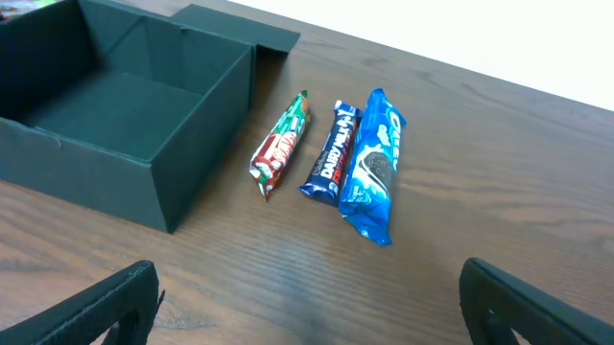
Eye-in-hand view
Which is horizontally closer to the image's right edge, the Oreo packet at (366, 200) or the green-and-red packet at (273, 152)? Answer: the Oreo packet
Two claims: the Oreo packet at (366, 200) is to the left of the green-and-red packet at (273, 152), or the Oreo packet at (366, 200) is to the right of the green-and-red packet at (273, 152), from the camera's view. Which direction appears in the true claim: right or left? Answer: right
